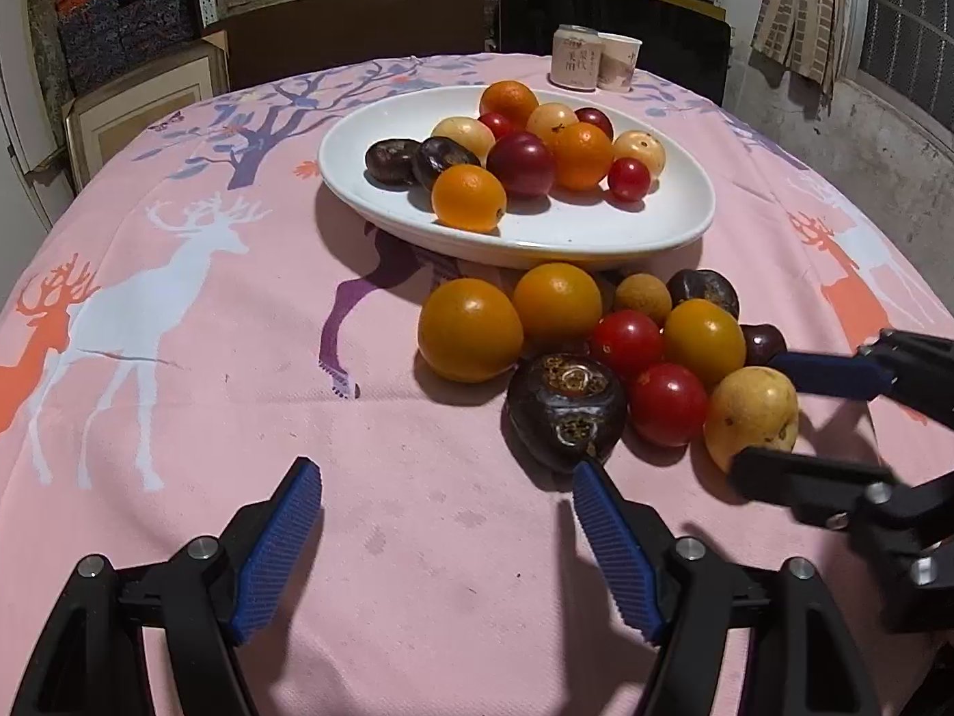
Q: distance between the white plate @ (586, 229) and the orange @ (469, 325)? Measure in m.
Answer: 0.122 m
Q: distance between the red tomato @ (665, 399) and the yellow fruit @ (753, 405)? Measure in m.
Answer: 0.032 m
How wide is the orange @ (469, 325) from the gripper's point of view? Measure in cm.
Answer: 3.7 cm
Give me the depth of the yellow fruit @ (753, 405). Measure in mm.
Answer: 111 mm
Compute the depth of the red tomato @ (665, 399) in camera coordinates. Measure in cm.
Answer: 12.8 cm
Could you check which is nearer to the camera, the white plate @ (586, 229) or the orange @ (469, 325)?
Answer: the orange
